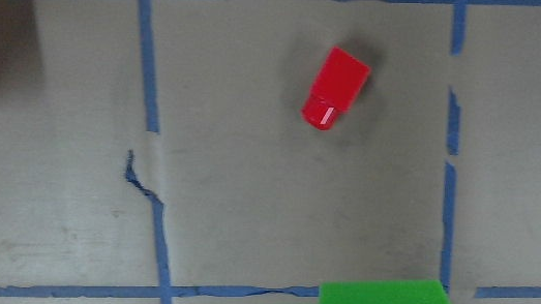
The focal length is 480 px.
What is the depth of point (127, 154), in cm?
38.6
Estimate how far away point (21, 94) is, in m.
0.37
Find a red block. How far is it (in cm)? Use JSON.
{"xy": [342, 76], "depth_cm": 35.0}
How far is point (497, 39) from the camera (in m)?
0.37
